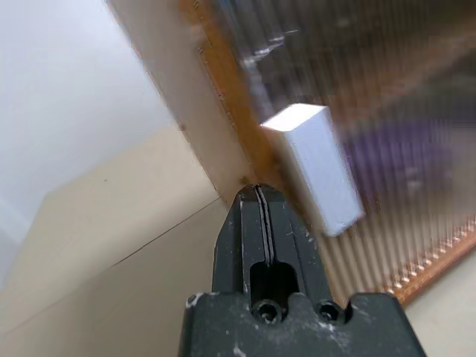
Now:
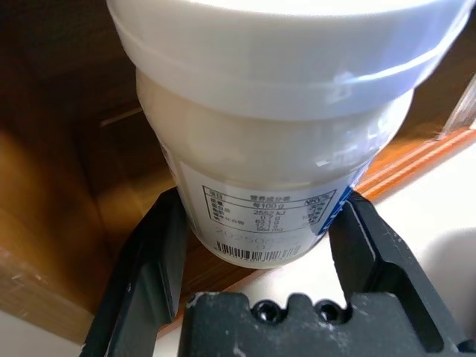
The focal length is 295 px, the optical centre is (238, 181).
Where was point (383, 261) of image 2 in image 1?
on the gripper
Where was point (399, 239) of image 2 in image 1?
on the gripper
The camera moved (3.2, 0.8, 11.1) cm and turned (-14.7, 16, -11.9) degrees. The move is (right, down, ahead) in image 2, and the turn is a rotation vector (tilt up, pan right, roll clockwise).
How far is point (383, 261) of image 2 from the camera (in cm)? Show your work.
Same point in image 1: it moves with the camera, so can't triangulate
Depth ≈ 6.9 cm
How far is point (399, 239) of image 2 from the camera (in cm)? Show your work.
Same point in image 1: it moves with the camera, so can't triangulate
Depth ≈ 7.4 cm
